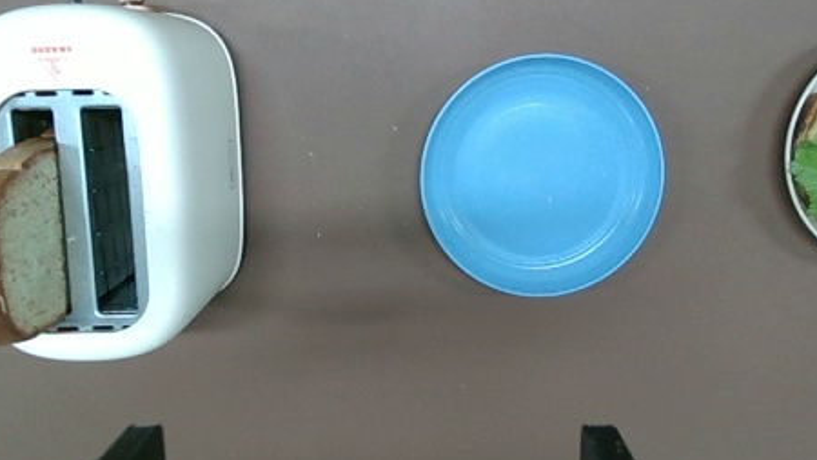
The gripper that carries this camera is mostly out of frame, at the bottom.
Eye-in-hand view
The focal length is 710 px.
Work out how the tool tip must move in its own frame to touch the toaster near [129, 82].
left: 162 mm, up: 93 mm, forward: 261 mm
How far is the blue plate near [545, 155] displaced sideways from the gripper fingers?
right: 114 mm
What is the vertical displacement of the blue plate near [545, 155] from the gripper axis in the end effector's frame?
up: 40 mm
